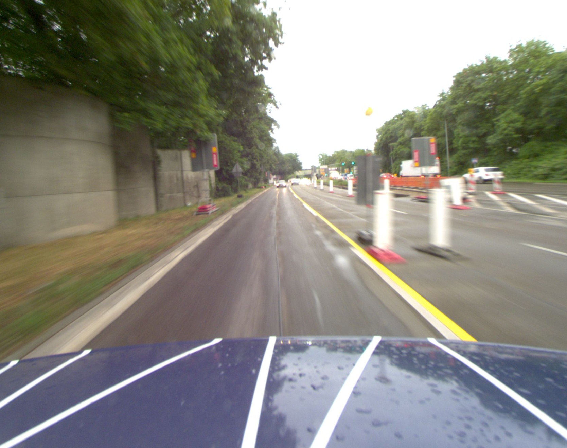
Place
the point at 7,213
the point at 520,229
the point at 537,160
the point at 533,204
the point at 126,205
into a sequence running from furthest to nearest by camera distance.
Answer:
the point at 537,160
the point at 533,204
the point at 126,205
the point at 520,229
the point at 7,213

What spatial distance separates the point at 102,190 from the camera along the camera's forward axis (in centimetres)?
935

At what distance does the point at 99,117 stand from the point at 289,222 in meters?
7.31

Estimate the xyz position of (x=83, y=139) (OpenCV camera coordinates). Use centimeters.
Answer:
(-579, -243, 845)

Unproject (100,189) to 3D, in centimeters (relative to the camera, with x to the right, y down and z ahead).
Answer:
(-565, -108, 919)

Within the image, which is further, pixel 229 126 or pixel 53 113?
pixel 229 126

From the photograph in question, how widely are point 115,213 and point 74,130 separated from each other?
4536mm

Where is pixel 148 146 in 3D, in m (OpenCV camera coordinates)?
(-6.29, -3.60, 13.70)

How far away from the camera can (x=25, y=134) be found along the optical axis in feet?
23.5

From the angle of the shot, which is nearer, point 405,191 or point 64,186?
point 64,186

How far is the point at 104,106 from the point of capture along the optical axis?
9414 mm

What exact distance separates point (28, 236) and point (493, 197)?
21.3 meters

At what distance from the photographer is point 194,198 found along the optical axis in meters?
21.5

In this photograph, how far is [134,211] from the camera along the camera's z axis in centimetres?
1279

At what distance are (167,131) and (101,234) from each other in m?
3.75

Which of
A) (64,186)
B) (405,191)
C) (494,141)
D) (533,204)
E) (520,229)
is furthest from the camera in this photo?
(494,141)

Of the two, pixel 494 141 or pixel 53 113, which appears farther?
pixel 494 141

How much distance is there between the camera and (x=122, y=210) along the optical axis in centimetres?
1229

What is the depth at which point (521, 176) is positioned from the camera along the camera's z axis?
3365 cm

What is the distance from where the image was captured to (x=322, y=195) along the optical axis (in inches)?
1090

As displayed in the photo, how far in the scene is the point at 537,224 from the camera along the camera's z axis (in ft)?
31.8

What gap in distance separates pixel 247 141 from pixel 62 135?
112 ft

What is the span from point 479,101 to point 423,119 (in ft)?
83.1
